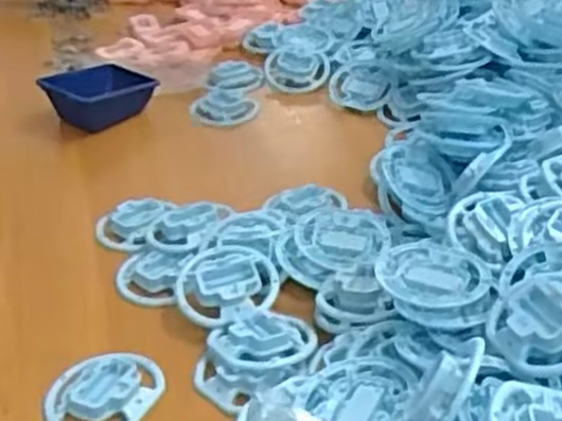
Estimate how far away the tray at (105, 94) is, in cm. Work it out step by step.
Endpoints: (53, 109), (157, 81)
Real span ~ 16.1 cm
Apparent span = sqrt((157 - 53)**2 + (109 - 81)**2) = 108 px
Focal length ~ 820 px
Distance from the camera = focal length * real span / apparent span = 820 * 16.1 / 108 = 122.2 cm
